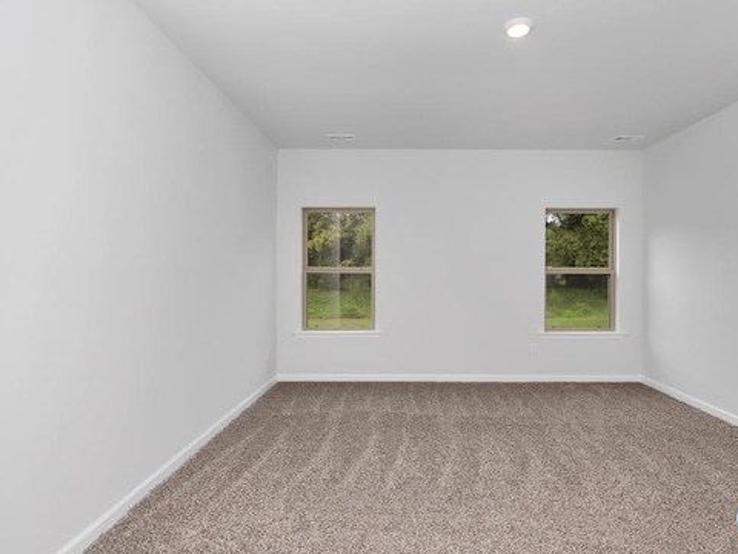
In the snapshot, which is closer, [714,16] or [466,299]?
[714,16]

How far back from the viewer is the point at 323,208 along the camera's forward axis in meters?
5.16

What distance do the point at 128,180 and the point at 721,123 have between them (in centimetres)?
432

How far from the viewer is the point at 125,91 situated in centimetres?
231

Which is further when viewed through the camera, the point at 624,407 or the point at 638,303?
the point at 638,303

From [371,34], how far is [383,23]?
0.13 meters

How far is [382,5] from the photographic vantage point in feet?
7.44

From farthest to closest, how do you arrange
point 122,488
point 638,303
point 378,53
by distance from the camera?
point 638,303
point 378,53
point 122,488

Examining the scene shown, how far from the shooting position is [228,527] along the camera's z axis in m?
2.16

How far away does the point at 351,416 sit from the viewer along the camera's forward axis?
378 cm

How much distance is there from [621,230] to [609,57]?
103 inches

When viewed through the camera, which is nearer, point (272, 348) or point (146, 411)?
point (146, 411)

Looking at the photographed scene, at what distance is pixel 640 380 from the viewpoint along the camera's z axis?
4.79 meters

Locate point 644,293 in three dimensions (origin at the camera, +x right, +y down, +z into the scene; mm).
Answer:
(3029, 177, 4768)

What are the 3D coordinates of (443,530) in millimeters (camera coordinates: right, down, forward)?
(346, 1156, 2063)

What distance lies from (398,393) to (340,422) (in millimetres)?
1004

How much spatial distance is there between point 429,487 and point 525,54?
8.54 feet

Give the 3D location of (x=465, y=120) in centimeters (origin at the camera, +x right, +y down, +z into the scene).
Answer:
(86, -137, 396)

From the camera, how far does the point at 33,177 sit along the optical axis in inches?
68.7

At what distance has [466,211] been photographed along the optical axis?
4944mm

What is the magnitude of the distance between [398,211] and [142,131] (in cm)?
297

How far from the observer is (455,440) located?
125 inches

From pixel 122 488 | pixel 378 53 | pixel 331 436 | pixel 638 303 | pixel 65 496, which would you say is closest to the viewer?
pixel 65 496
